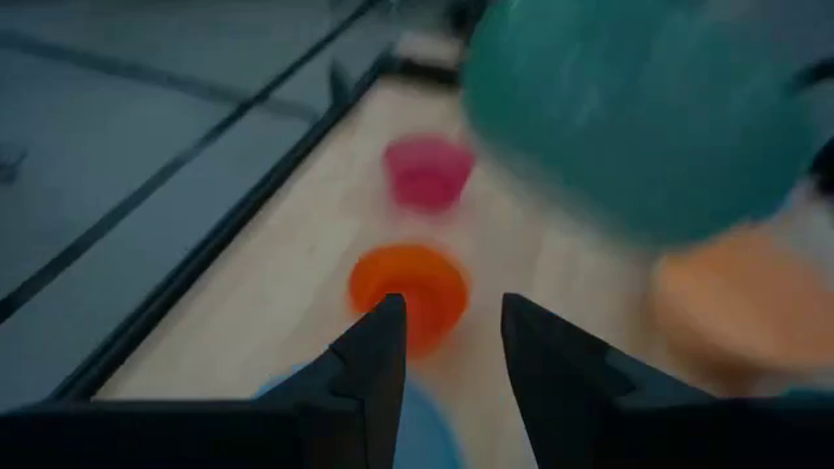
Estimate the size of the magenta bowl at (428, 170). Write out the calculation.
True size ≈ 11.1 cm
Opposite edges: (384, 156), (461, 189)
Size in the image = √((461 − 384)² + (189 − 156)²) = 84 px
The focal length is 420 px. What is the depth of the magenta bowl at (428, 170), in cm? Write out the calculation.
Distance = focal length × true size ÷ size in the image = 420 × 11.1 ÷ 84 = 55.5 cm
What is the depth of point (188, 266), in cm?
44.2
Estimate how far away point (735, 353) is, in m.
0.372
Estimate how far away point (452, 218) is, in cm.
54.3
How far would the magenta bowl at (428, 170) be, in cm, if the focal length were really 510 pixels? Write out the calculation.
Distance = focal length × true size ÷ size in the image = 510 × 11.1 ÷ 84 = 67.4 cm
